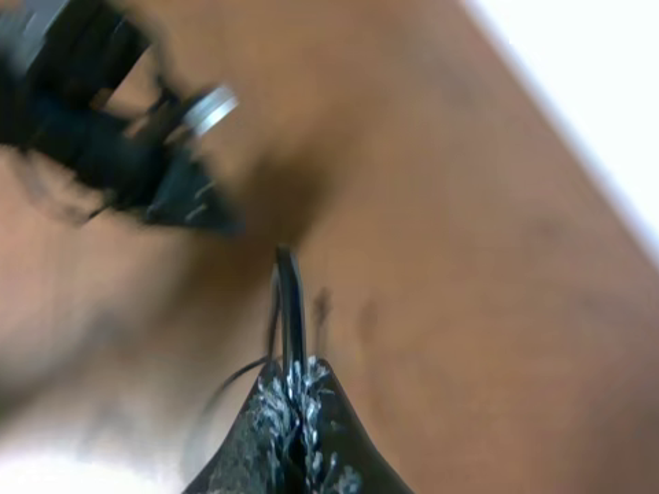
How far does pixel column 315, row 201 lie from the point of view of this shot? about 19.9 in
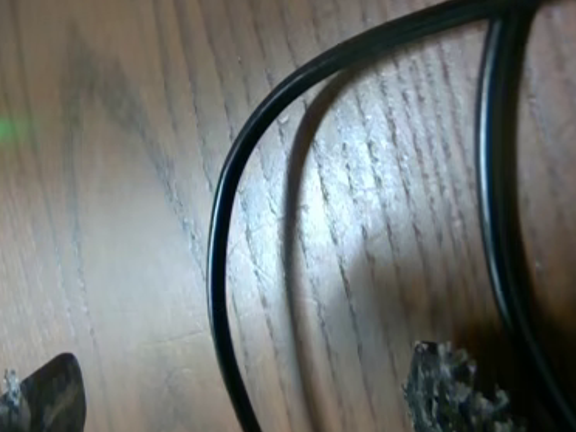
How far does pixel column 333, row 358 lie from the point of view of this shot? about 4.7 in
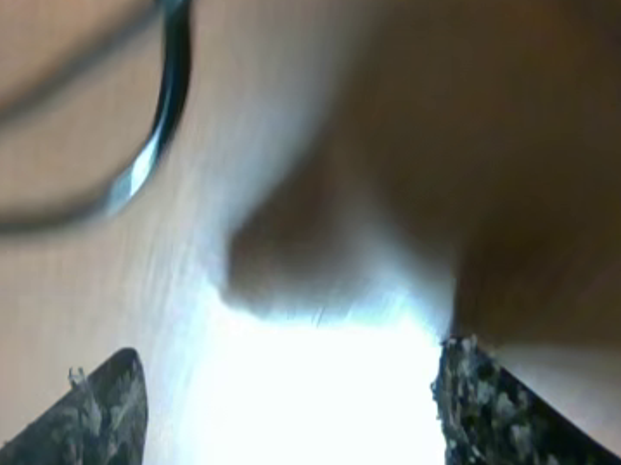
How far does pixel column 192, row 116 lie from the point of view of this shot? about 4.2 in
